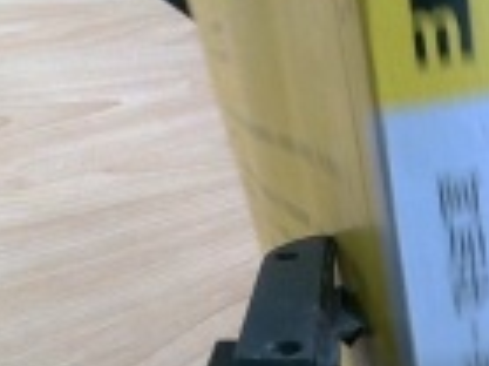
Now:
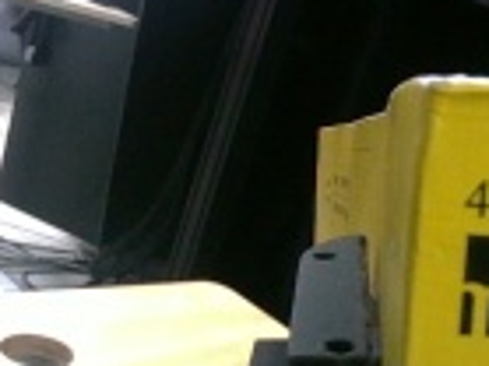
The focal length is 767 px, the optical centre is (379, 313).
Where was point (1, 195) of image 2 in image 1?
out of view
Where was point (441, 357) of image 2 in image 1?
moved
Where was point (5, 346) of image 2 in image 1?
out of view
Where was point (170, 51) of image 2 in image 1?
out of view
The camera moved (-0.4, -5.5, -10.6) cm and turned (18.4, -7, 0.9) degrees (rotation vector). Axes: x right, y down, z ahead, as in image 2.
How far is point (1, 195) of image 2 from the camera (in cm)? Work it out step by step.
Match in image 1: out of view, so can't triangulate
Depth ≈ 216.4 cm
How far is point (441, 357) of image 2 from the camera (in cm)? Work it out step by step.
Match in image 1: it moved, so can't triangulate
Depth ≈ 7.2 cm
